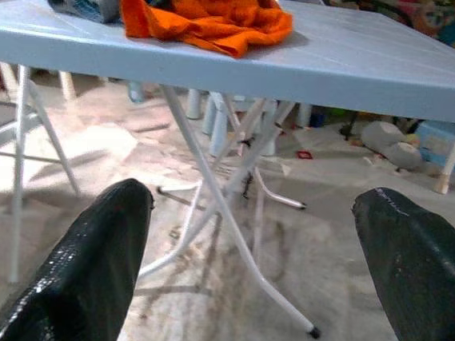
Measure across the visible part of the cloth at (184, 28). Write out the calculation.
Actual size: about 22.4 cm
Opposite edges: (125, 28), (292, 28)
Size in the image = 292 - 125 = 167 px
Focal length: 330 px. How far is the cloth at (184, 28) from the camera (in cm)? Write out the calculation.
Distance from the camera = focal length * actual size / size in the image = 330 * 22.4 / 167 = 44.3 cm
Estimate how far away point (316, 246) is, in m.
1.16
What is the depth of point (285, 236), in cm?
118.1
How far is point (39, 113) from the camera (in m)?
0.94
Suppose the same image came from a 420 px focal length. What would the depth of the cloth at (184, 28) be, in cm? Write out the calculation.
Distance from the camera = focal length * actual size / size in the image = 420 * 22.4 / 167 = 56.3 cm
